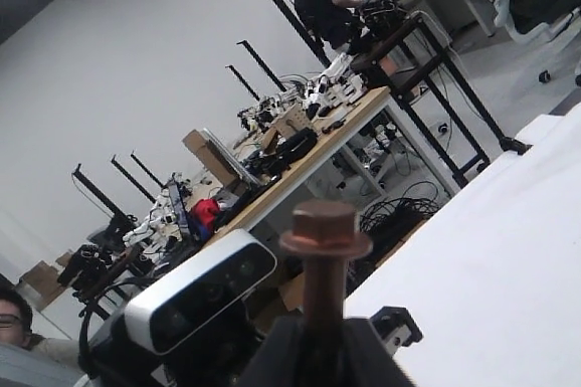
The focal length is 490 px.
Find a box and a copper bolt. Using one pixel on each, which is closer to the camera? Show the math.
Box: at (197, 145), depth ~ 204.7 cm
Copper bolt: at (325, 238), depth ~ 9.9 cm
Depths: 9.9 < 204.7
Answer: copper bolt
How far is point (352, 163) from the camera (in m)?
3.143
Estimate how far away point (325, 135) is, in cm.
186.7
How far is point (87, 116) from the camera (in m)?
3.622
